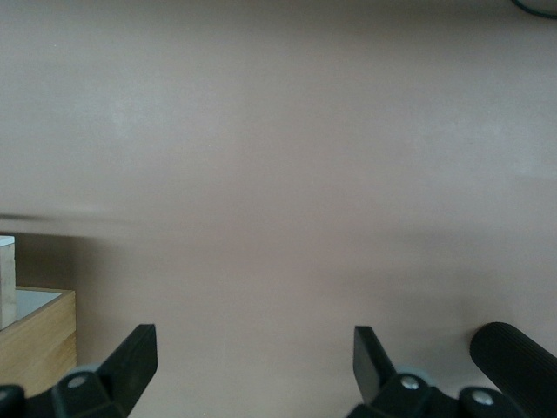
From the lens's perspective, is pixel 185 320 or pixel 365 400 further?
pixel 185 320

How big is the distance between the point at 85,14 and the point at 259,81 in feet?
0.937

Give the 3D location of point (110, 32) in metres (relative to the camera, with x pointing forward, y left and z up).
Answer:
(0.517, 0.263, 0.275)

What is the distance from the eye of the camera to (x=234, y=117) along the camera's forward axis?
21.04 inches

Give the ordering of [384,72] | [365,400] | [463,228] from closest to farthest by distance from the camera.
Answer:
[365,400]
[384,72]
[463,228]

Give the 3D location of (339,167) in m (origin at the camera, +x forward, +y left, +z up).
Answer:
(0.546, -0.096, 0.069)

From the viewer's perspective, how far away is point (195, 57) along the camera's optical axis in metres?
0.521

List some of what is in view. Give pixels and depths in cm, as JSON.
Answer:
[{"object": "black ribbed tube", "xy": [513, 357], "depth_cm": 49.6}]

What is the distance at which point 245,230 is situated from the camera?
22.15 inches

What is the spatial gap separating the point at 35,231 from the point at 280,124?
452 mm

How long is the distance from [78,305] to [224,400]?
0.311 metres

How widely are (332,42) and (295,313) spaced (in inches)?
17.62

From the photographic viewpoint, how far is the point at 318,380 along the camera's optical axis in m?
0.604

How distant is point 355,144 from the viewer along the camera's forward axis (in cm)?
54.0

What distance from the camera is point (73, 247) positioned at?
1.868 ft

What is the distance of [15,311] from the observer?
1.571 ft

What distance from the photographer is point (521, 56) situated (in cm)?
51.8

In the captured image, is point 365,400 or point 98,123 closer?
point 365,400
